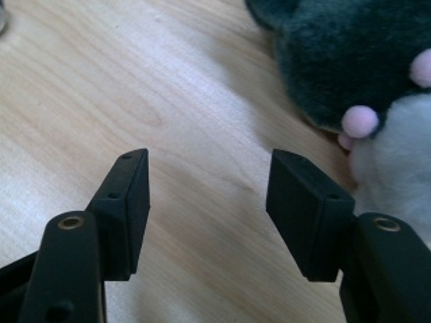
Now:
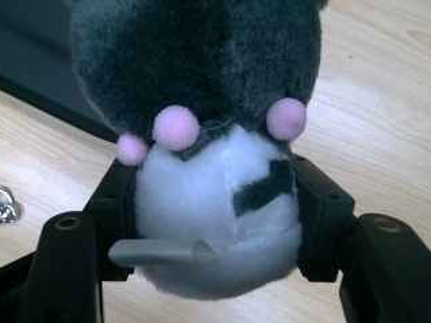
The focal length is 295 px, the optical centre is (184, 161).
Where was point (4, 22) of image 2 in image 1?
out of view
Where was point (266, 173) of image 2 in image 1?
out of view
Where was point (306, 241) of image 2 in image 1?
on the gripper
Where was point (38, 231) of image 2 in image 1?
[32, 66]
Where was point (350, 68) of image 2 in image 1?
out of view
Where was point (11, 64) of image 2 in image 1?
out of view
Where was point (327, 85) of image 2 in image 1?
out of view
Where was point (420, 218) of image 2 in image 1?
out of view
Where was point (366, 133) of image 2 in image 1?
out of view
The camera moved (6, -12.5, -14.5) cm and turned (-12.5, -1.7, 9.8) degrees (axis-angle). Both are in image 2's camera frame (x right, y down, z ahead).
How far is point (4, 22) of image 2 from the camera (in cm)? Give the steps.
In image 1: out of view, so can't triangulate
Estimated depth ≈ 27.4 cm
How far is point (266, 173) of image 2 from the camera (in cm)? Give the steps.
In image 1: out of view, so can't triangulate
Estimated depth ≈ 7.6 cm
